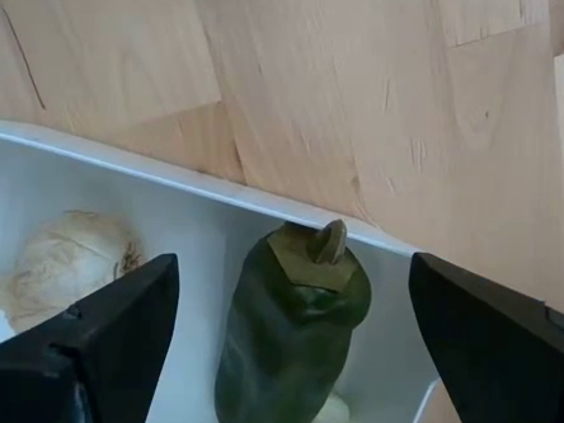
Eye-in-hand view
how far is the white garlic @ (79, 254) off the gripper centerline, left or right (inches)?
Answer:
2.6 in to the left
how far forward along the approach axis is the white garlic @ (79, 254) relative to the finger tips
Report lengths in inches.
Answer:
about 0.6 in
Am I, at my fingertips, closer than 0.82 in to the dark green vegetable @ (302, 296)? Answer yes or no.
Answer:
yes
